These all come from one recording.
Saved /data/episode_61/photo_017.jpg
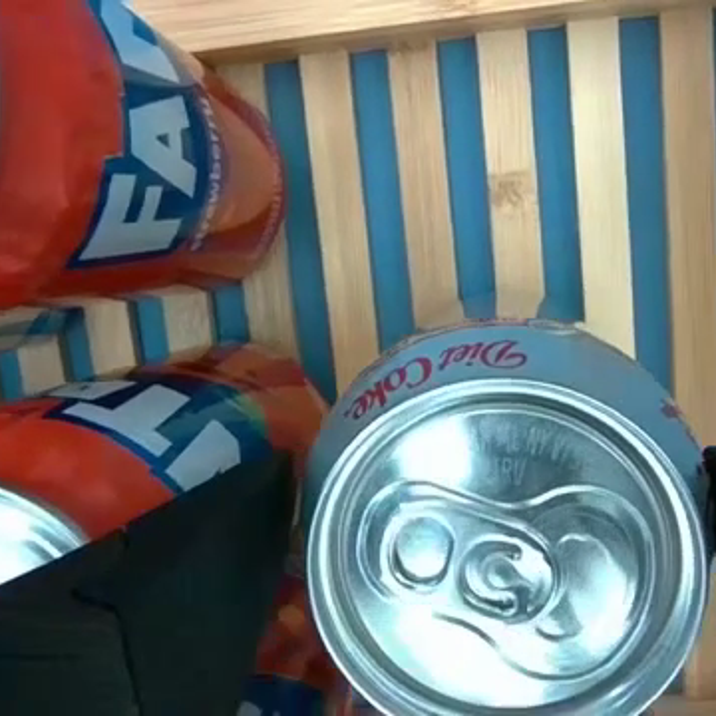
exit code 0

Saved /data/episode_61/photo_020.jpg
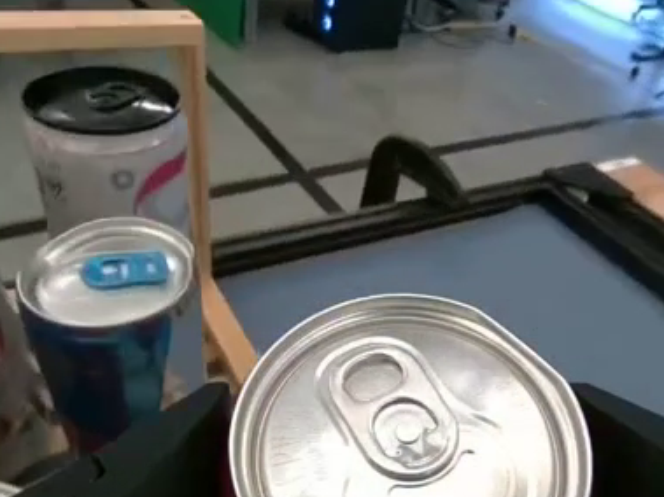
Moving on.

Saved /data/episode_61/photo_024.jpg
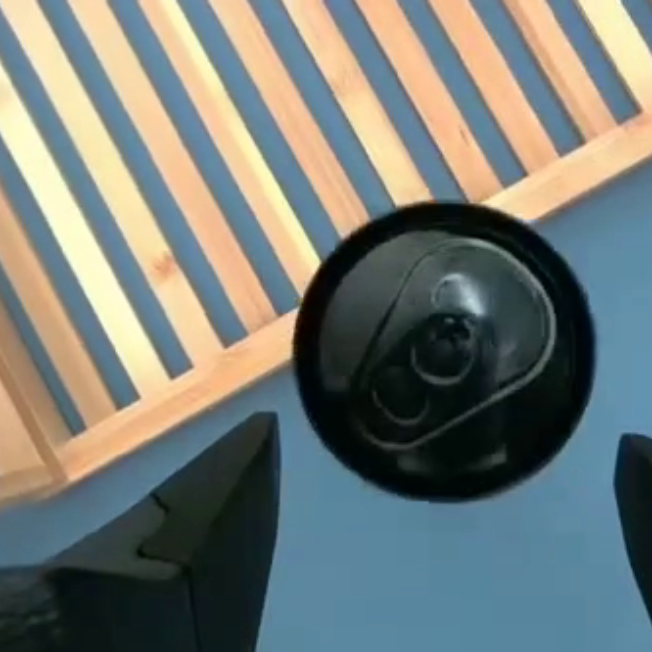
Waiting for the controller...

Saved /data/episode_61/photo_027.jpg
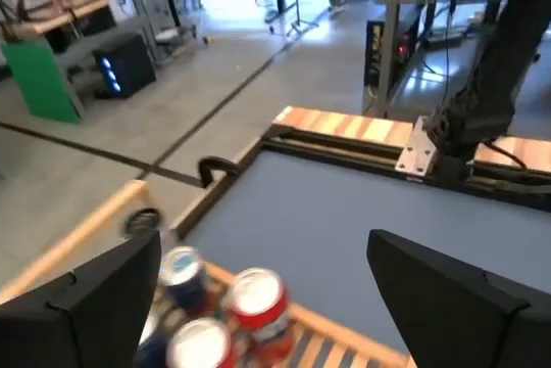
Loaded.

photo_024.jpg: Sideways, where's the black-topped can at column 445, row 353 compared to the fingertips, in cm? Left 0.4 cm.
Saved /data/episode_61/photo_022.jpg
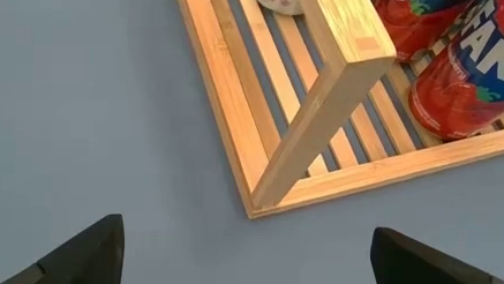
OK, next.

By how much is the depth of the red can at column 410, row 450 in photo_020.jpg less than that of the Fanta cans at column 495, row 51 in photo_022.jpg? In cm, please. 13.8 cm.
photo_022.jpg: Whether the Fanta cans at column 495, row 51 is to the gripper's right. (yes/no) Yes.
